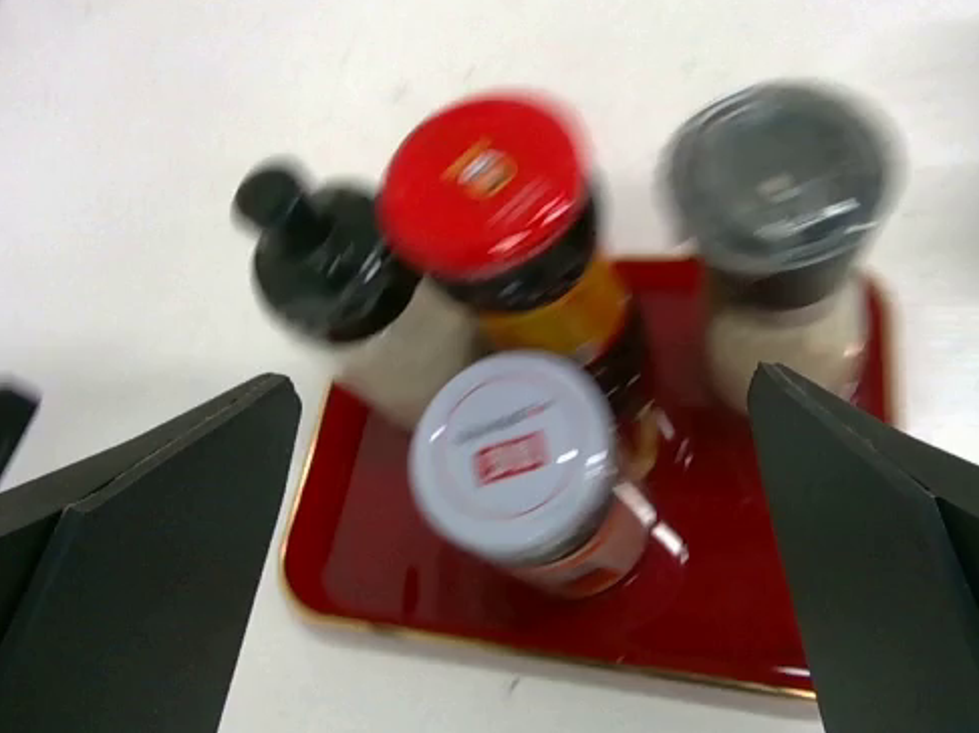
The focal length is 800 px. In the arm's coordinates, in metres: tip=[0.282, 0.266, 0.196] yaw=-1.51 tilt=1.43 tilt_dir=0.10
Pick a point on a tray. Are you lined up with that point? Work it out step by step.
Tray: at (708, 615)
Where the gripper would land if lowered vertically: (661, 580)
Offset right in the image ≈ 0.016 m
Offset up in the image ≈ -0.013 m
Image right, in the arm's axes = (cos(yaw), sin(yaw)) = (cos(-1.51), sin(-1.51)) = (0.061, -0.998)
Image up, in the arm's axes = (-sin(yaw), cos(yaw)) = (0.998, 0.061)
Move = offset right × image right + offset up × image up = 0.016 × (0.061, -0.998) + (-0.013) × (0.998, 0.061) = (-0.012, -0.017) m
Goal = tip + move = (0.282, 0.266) + (-0.012, -0.017) = (0.270, 0.249) m
Distance to move = √((-0.012)² + (-0.017)²) = 0.021 m
Lined up (within 0.02 m)? 0.021 ≥ 0.02, so no
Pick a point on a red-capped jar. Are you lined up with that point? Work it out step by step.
Red-capped jar: at (488, 206)
Where the gripper would land if lowered vertically: (661, 580)
Offset right in the image ≈ -0.023 m
Offset up in the image ≈ 0.080 m
Image right, in the arm's axes = (cos(yaw), sin(yaw)) = (cos(-1.51), sin(-1.51)) = (0.061, -0.998)
Image up, in the arm's axes = (-sin(yaw), cos(yaw)) = (0.998, 0.061)
Move = offset right × image right + offset up × image up = -0.023 × (0.061, -0.998) + 0.080 × (0.998, 0.061) = (0.078, 0.028) m
Goal = tip + move = (0.282, 0.266) + (0.078, 0.028) = (0.360, 0.294) m
Distance to move = √(0.078² + 0.028²) = 0.083 m
Lined up (within 0.02 m)? 0.083 ≥ 0.02, so no
